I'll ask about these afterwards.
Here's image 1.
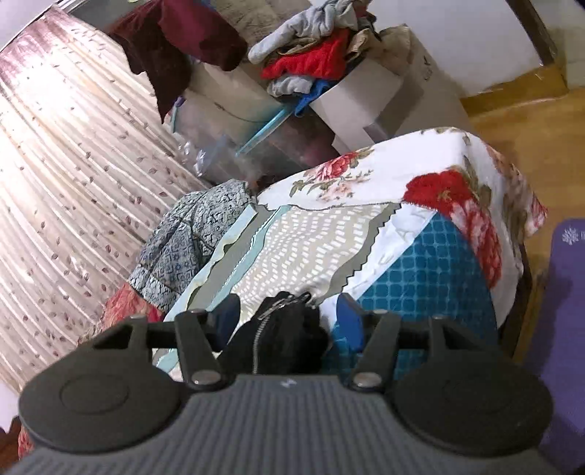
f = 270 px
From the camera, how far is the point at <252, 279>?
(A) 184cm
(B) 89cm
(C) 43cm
(C) 43cm
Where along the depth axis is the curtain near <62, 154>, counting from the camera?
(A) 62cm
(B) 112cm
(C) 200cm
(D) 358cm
(B) 112cm
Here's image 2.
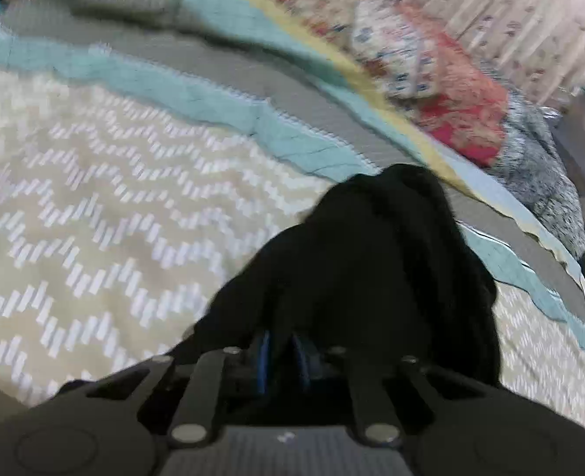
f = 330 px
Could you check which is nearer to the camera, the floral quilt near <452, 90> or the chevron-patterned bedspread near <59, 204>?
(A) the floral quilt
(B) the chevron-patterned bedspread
(B) the chevron-patterned bedspread
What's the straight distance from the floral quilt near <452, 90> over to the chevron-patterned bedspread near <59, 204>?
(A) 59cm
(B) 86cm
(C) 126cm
(A) 59cm
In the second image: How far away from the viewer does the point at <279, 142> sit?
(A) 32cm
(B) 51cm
(A) 32cm
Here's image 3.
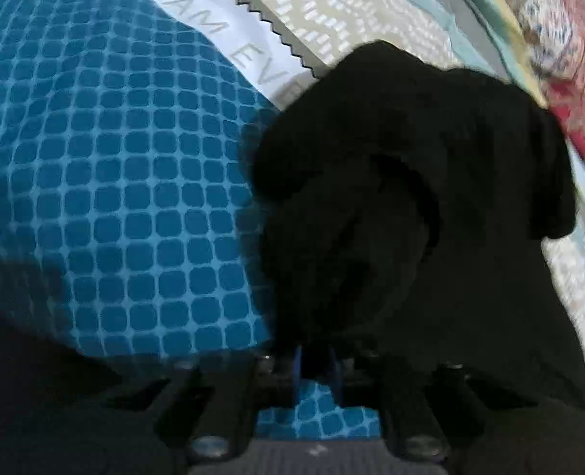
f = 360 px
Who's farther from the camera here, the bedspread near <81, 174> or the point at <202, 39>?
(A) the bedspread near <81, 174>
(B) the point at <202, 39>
(B) the point at <202, 39>
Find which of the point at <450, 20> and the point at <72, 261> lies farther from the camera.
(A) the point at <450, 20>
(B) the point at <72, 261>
(A) the point at <450, 20>
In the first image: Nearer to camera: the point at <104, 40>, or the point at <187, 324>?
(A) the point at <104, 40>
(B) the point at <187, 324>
(B) the point at <187, 324>
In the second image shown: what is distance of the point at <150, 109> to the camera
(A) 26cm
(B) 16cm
(A) 26cm
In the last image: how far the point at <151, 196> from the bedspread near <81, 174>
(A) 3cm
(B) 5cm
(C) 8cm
(A) 3cm
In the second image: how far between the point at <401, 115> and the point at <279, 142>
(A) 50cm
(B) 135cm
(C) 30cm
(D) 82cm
(C) 30cm
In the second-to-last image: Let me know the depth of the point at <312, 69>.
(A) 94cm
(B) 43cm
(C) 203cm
(B) 43cm
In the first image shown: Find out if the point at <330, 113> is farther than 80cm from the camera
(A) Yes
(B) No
(B) No
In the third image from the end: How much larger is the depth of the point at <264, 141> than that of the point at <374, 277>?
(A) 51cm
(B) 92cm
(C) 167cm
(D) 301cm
(A) 51cm
